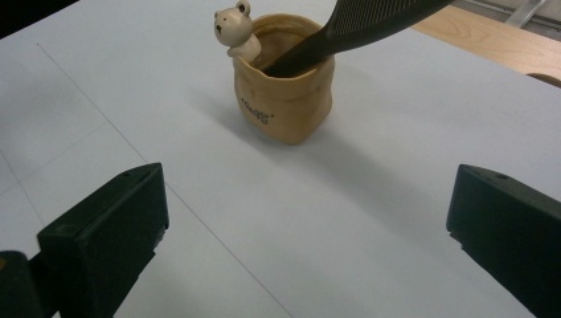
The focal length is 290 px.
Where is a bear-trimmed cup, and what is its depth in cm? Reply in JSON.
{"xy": [285, 104], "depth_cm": 20.4}
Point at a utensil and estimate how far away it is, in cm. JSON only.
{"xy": [365, 20], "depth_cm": 14.6}
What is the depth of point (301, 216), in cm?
21.8
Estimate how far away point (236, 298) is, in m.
0.193
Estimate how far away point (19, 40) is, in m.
0.375
